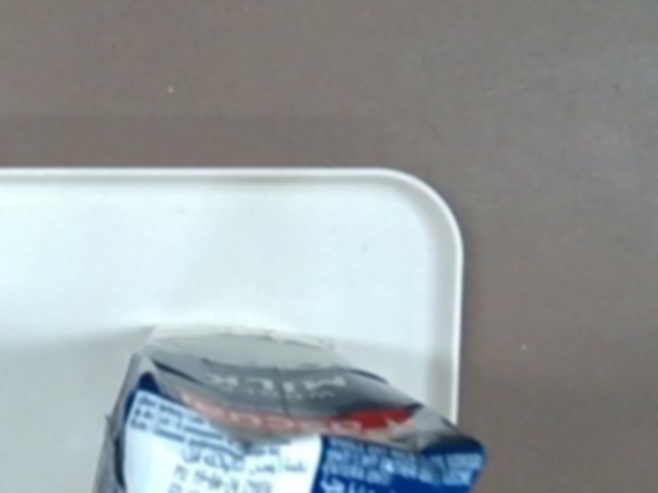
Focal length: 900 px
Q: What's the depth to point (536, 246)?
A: Depth: 37 centimetres.
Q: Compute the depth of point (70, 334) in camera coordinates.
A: It's 34 centimetres away.
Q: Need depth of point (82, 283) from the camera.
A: About 34 centimetres.
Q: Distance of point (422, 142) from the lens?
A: Roughly 36 centimetres from the viewpoint.
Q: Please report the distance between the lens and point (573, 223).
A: About 37 centimetres from the camera.
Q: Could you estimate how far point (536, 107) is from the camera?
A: 36 centimetres, roughly.
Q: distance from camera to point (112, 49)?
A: The depth is 35 centimetres.
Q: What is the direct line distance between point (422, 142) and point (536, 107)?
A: approx 5 centimetres
